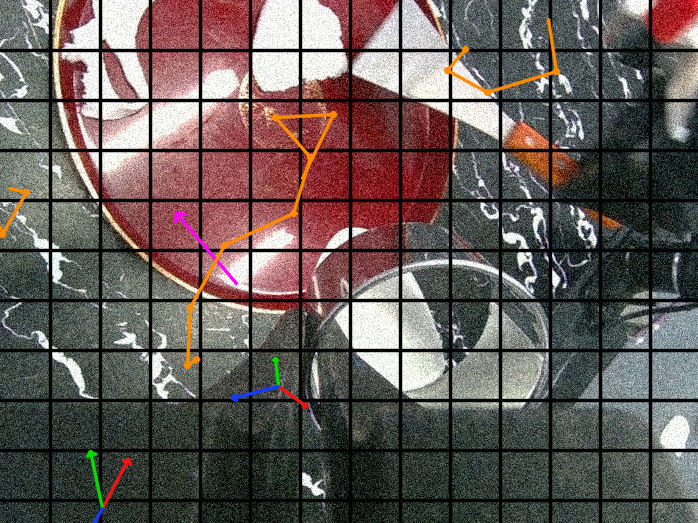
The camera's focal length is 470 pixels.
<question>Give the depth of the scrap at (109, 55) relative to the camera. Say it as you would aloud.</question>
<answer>Two hundred eighty-three millimetres.</answer>
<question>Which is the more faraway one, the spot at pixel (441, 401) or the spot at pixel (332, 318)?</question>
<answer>The spot at pixel (441, 401).</answer>
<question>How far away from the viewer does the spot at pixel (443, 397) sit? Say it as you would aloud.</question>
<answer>One hundred fifty-four millimetres.</answer>
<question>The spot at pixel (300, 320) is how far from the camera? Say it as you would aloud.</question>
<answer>One hundred thirty-two millimetres.</answer>
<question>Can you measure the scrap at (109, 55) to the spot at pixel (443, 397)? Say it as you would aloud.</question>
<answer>Two hundred eighty millimetres.</answer>
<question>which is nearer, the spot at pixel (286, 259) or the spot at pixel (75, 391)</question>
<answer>The spot at pixel (75, 391).</answer>
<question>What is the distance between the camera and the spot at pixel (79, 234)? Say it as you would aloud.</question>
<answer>Two hundred eighty-three millimetres.</answer>
